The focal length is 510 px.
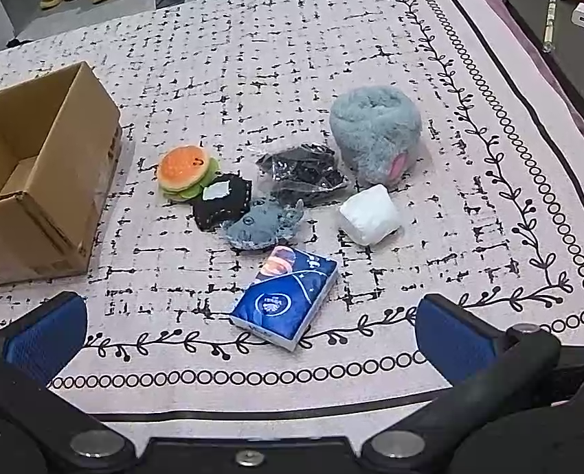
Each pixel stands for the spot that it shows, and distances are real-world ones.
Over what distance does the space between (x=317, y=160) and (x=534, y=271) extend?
19.7 cm

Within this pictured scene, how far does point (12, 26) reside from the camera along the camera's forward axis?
6.013 feet

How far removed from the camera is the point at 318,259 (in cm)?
37.0

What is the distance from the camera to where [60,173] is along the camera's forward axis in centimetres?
38.0

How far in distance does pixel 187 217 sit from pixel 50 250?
12.4 cm

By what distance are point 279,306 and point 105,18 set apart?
1.814 metres

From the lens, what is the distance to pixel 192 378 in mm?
339

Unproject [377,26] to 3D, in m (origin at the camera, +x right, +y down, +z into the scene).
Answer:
(0.111, -0.261, 0.598)

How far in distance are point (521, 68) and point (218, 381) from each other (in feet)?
1.407

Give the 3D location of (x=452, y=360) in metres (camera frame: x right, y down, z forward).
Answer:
(0.038, 0.029, 0.114)

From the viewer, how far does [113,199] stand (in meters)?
0.472

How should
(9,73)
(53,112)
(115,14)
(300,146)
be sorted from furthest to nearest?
1. (115,14)
2. (9,73)
3. (53,112)
4. (300,146)

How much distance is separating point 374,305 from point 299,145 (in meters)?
0.162

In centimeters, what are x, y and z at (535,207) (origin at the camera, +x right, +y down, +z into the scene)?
(19.5, -1.9, 37.7)

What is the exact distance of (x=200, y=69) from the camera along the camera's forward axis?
23.51 inches

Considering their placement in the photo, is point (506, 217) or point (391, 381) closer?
point (391, 381)

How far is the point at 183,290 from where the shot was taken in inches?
15.25

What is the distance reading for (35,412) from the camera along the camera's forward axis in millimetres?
62

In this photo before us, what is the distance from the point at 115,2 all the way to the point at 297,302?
194.4 centimetres

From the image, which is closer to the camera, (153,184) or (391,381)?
(391,381)

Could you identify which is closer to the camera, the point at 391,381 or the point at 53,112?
the point at 391,381

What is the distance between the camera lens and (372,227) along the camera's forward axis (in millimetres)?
379

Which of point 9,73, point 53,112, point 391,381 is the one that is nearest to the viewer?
point 391,381
